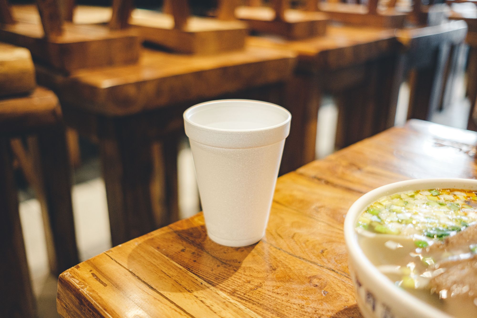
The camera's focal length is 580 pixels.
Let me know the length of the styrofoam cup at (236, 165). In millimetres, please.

Around 115 mm, longest side.

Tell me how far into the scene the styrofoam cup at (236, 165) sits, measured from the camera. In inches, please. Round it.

Roughly 17 in from the viewpoint.

